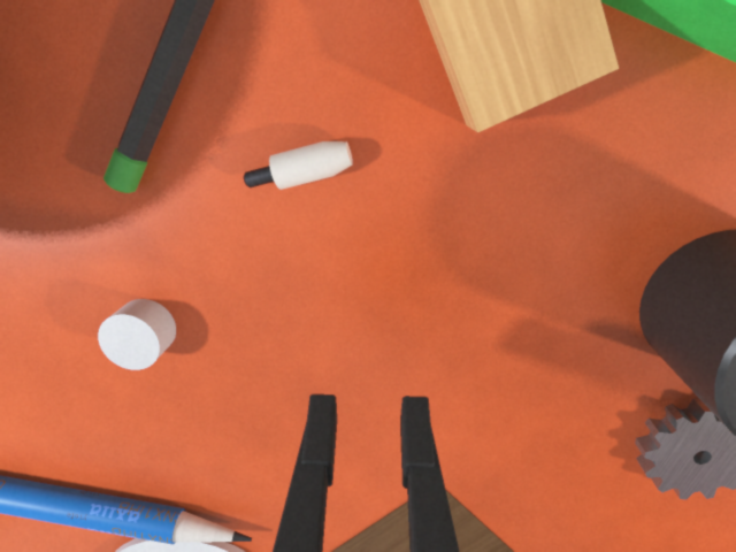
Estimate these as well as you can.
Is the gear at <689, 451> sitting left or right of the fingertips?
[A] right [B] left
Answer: A
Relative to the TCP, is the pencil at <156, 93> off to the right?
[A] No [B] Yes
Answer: A
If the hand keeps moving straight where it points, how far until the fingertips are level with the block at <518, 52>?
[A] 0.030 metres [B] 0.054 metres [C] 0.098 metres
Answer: B
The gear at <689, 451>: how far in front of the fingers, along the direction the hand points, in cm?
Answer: 1.9 centimetres
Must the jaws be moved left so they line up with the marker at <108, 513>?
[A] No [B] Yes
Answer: B
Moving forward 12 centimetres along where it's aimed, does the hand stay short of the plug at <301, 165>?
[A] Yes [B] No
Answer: B
